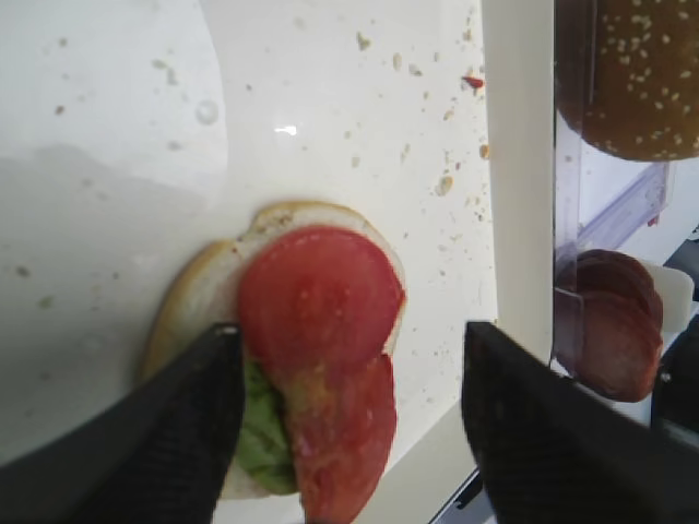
Operator: Please report the left/right offset of the bun seen at (x=197, y=300) from the gripper. Report lengths in cm. Return JSON. Count right as positive.
Robot: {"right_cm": -3.9}
Operator: How far laterally do the gripper fingers have to travel to be aligned with the tomato slices seen at (x=322, y=328) in cm? Return JSON. Count right as positive.
Robot: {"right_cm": -0.8}
Operator: In the direction the fingers point, how far is the bun seen at (x=197, y=300) ahead of the jaws in cm? Return JSON.
Robot: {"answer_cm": 1.6}
Operator: i need the depth for the tomato slices seen at (x=322, y=328)
Report lengths in cm. Return JSON.
Robot: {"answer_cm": 14.4}
